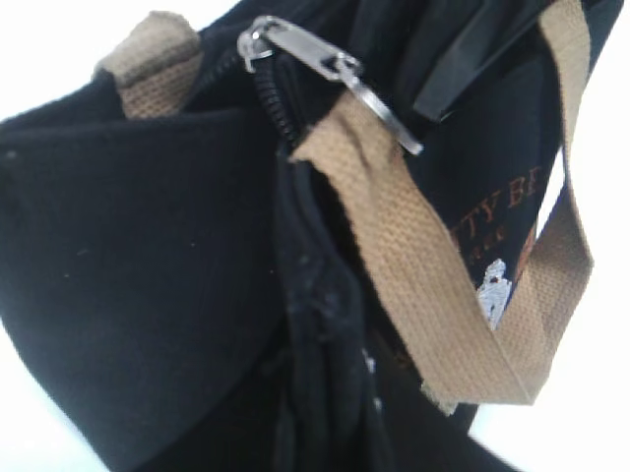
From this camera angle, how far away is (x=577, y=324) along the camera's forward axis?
0.816 feet

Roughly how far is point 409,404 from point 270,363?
0.03 metres

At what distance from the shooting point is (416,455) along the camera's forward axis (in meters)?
0.07

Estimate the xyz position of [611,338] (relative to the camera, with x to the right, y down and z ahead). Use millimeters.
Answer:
(148, 58, 245)

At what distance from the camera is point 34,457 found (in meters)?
0.22

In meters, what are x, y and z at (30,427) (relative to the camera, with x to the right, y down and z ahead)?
(-0.134, 0.096, 0.227)

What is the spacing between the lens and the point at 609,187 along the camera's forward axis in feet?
0.98

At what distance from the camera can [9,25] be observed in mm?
407

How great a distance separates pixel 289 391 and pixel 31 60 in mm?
402

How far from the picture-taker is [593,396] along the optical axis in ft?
0.75

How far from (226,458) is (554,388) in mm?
215

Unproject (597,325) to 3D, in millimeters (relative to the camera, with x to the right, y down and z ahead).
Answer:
(142, 53, 248)

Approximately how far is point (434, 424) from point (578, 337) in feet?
0.68

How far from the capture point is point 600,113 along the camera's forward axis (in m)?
0.34

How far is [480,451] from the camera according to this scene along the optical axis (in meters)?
0.07

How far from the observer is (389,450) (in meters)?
0.07

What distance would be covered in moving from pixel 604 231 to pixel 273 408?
0.27 m
